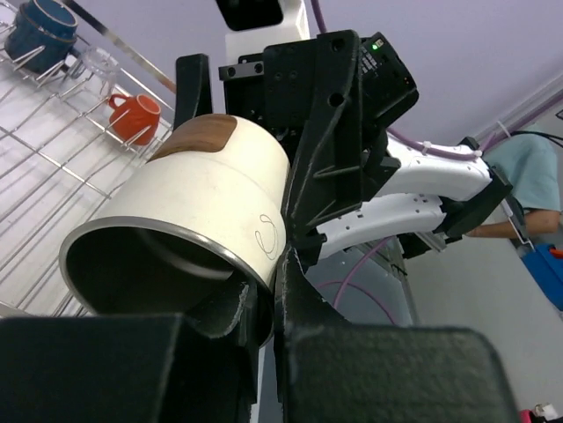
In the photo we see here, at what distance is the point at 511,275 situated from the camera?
241.6cm

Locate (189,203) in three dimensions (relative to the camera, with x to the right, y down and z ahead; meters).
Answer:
(-0.031, -0.004, 0.111)

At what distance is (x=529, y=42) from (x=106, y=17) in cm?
74.1

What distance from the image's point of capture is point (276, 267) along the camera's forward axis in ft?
0.407

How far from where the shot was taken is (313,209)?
0.611 feet

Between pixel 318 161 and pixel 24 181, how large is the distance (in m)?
0.377

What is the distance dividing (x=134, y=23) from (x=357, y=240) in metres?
0.533

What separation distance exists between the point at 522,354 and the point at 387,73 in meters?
2.503

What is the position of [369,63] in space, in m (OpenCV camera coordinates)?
(0.062, -0.114, 0.259)

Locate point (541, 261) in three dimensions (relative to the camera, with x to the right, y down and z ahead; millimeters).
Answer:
(1776, 327, 2366)

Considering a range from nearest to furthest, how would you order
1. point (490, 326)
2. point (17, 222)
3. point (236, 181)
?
point (236, 181) → point (17, 222) → point (490, 326)

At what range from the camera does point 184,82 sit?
20.9 cm

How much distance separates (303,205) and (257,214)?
0.053 m

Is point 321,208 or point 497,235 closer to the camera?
point 321,208

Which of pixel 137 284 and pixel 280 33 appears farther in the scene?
pixel 280 33

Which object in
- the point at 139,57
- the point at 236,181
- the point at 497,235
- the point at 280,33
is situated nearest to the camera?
the point at 236,181

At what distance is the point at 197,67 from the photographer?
0.681 ft

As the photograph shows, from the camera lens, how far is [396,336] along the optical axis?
0.035m

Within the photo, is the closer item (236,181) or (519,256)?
(236,181)

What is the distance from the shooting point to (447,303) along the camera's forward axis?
2.633 meters

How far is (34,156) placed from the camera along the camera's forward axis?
0.413 m

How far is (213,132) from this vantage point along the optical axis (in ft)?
0.482

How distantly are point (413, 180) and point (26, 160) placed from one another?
0.458 m
